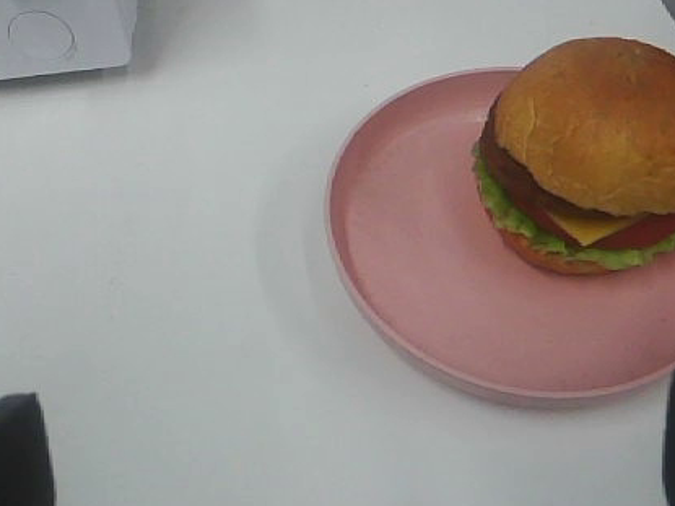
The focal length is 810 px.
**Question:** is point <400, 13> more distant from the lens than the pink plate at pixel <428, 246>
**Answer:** Yes.

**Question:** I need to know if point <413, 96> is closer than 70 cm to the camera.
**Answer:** Yes.

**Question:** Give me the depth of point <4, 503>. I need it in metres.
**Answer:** It's 0.11 m away.

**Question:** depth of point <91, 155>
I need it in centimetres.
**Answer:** I'd say 48 cm.

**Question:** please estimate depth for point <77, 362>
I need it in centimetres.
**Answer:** About 40 cm.

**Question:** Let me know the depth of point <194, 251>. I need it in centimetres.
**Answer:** Roughly 43 cm.

